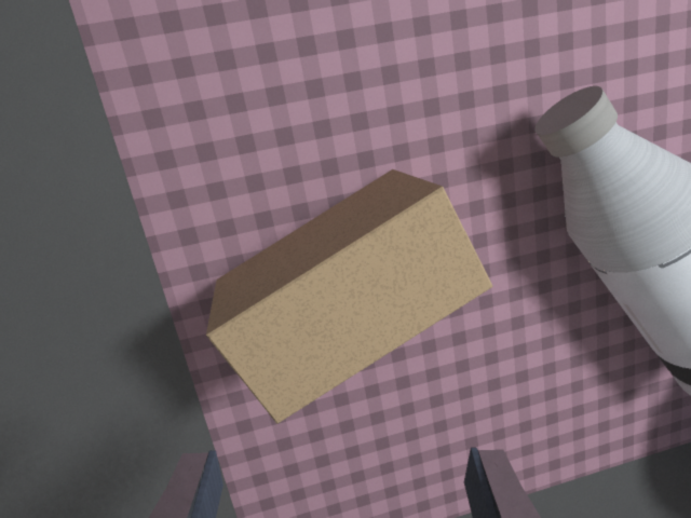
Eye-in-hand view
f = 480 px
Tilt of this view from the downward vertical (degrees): 20
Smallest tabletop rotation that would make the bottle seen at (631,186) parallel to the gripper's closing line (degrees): 48
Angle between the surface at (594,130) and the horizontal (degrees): 11
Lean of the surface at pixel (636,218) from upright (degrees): 53
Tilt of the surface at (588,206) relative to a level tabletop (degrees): 70
